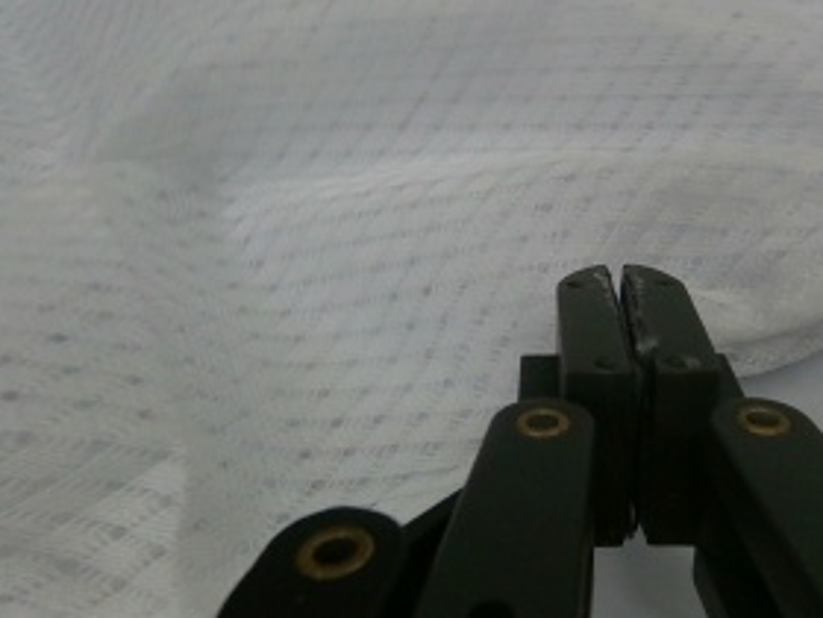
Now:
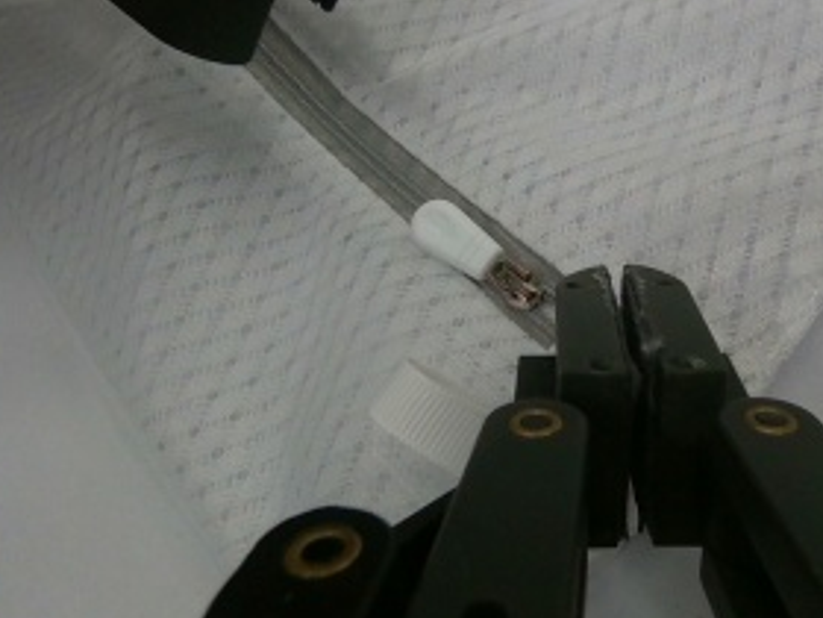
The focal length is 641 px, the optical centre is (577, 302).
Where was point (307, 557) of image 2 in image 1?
on the gripper
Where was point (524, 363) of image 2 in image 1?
on the gripper
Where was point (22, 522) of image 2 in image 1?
out of view
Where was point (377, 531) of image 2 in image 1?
on the gripper
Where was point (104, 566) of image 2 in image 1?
out of view
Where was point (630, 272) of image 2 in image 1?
on the gripper
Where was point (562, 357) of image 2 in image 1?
on the gripper
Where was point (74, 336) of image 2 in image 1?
out of view
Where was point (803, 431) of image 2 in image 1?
on the gripper
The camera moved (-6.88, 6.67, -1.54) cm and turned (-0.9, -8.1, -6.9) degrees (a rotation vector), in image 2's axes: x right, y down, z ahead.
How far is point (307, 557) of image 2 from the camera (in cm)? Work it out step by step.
Same point in image 1: it moves with the camera, so can't triangulate
Depth by eye: about 5.7 cm
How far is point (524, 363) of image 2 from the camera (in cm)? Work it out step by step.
Same point in image 1: it moves with the camera, so can't triangulate
Depth by eye: about 8.8 cm
